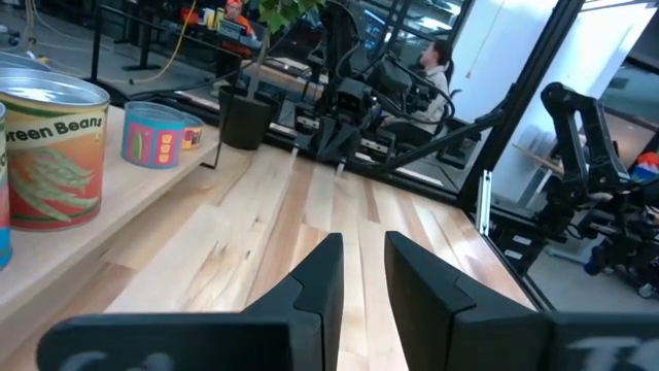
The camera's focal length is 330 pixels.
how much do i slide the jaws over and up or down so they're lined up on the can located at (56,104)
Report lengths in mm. 193 millimeters to the left, 33 millimeters up.
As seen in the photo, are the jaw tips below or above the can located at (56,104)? Below.
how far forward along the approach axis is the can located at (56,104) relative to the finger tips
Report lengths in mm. Roughly 126 millimeters.
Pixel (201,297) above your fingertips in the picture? No.
